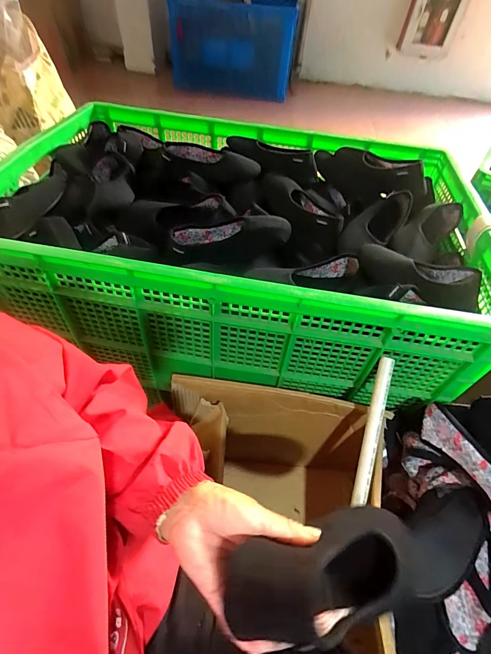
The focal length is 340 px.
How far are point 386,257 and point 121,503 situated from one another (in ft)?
1.830

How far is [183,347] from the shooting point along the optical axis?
2.239ft

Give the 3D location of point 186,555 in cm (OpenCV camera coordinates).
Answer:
(-5.1, 19.7, 28.9)

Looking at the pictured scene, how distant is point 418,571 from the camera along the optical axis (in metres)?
0.538

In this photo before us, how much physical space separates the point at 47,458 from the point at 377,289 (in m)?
0.536

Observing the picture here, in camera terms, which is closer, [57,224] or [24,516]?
[24,516]

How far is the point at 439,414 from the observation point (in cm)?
60.4

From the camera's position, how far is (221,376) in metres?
0.712

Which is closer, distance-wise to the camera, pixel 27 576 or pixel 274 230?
pixel 27 576

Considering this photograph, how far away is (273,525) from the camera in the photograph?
30.1 cm

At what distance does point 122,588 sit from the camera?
1.078 feet

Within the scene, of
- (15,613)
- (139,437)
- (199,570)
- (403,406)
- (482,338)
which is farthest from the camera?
(403,406)

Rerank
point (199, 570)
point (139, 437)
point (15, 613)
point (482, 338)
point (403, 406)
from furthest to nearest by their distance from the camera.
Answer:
1. point (403, 406)
2. point (482, 338)
3. point (139, 437)
4. point (199, 570)
5. point (15, 613)

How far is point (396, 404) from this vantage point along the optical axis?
726 millimetres

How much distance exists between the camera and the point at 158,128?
39.00 inches

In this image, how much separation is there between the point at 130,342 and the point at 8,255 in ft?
0.857

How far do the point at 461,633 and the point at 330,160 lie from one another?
97.7 cm

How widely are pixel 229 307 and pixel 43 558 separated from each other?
410mm

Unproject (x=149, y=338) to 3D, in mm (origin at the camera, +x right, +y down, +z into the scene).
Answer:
(-194, 22, 676)

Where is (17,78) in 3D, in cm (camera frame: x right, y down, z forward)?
(-79.9, -87.0, 117.4)

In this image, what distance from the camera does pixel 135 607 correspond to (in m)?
0.326

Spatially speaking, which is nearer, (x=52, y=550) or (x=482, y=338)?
(x=52, y=550)

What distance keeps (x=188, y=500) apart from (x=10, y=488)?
5.92 inches
